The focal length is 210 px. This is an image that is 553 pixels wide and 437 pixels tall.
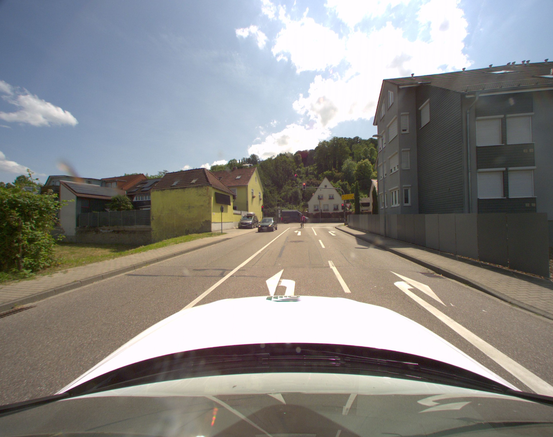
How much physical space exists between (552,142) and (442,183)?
4526mm

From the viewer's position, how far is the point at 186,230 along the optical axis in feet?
70.3

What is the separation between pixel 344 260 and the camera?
7.25 meters

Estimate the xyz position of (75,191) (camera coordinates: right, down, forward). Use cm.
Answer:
(-2989, -369, 3021)

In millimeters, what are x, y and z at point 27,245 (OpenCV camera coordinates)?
(-6662, 728, 5450)

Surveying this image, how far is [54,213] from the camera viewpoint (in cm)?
622

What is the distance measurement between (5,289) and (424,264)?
1050 centimetres

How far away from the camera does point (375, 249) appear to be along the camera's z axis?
9.56 meters

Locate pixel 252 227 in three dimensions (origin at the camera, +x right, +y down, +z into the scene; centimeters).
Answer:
(-345, 120, 2520)

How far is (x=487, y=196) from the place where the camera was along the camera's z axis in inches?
413

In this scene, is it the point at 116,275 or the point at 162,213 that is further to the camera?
the point at 162,213

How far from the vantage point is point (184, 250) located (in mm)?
9216

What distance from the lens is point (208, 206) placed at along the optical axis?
20475 mm

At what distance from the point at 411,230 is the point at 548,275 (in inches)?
217

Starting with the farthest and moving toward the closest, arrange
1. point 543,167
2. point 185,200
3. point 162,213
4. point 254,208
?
point 254,208 > point 162,213 > point 185,200 > point 543,167

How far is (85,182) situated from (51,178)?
5698mm

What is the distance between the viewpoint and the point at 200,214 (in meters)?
20.8

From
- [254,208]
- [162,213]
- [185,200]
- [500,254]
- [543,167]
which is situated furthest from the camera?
[254,208]

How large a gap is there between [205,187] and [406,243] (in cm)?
1773

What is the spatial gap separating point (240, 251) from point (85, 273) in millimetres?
5067

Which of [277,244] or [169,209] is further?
[169,209]

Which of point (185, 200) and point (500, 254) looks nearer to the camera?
point (500, 254)

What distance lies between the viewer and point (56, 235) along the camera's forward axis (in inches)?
239
